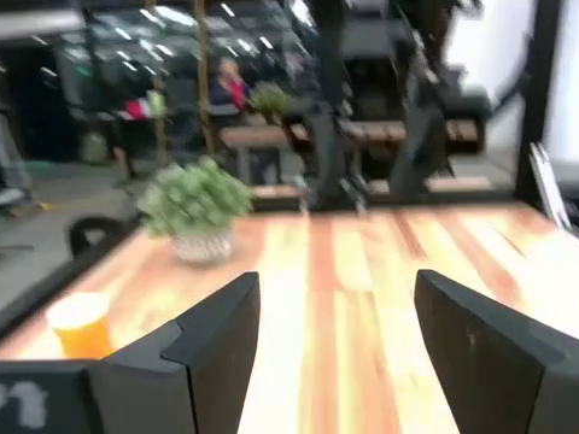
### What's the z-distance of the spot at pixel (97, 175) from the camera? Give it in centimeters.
That's 500.1 centimeters.

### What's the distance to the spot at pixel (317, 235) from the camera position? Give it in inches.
Its depth is about 25.7 inches.

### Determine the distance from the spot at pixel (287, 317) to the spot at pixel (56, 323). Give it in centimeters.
Best guess: 22.2 centimeters.

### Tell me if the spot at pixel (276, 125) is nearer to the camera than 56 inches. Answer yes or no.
no

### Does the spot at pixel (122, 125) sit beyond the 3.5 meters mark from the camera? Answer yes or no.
yes

